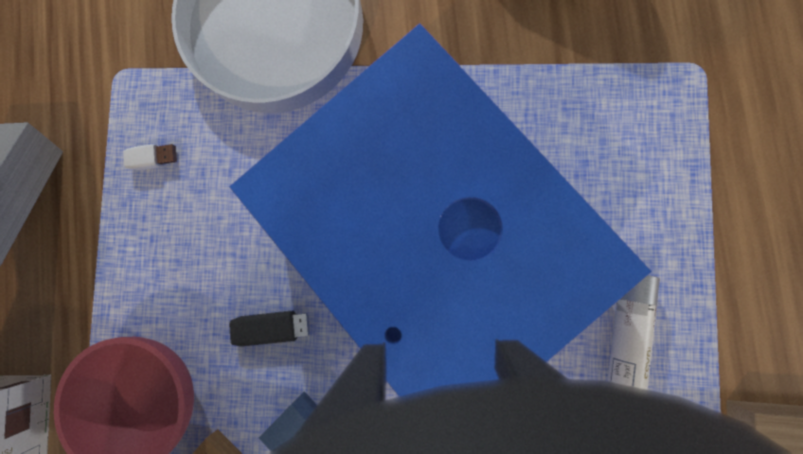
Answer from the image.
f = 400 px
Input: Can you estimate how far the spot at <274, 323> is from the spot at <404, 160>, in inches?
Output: 5
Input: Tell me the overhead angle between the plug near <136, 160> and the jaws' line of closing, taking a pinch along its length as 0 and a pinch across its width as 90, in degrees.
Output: 6
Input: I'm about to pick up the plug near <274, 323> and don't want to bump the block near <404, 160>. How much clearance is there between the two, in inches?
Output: 1
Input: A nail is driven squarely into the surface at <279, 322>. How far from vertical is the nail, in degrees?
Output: 1
